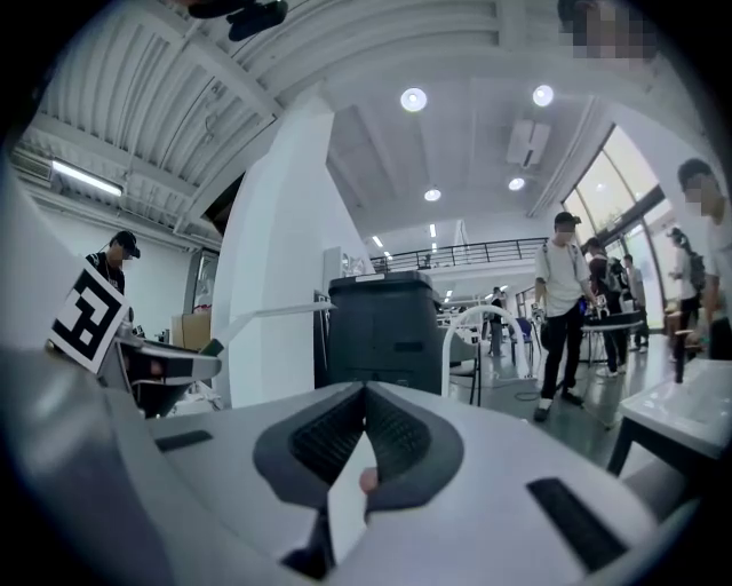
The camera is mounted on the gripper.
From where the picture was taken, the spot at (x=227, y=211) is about 178.9 centimeters away.
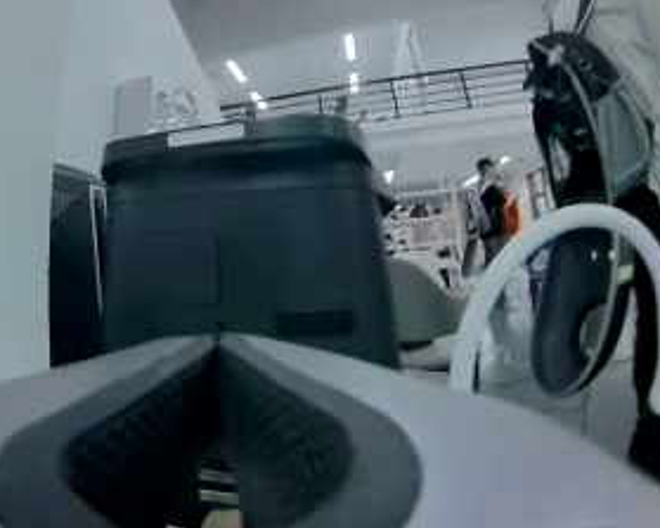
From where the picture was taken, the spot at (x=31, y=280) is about 37.7 centimeters away.
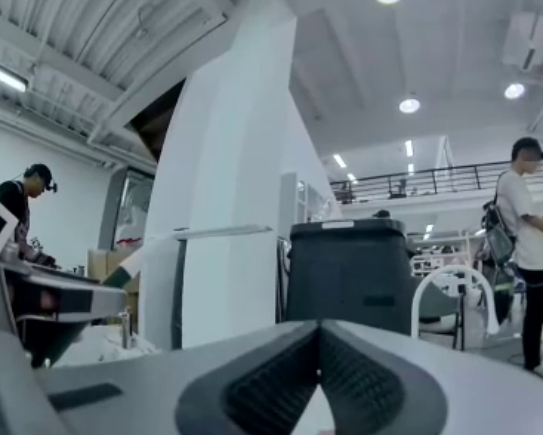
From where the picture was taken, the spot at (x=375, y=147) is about 555.1 centimeters away.
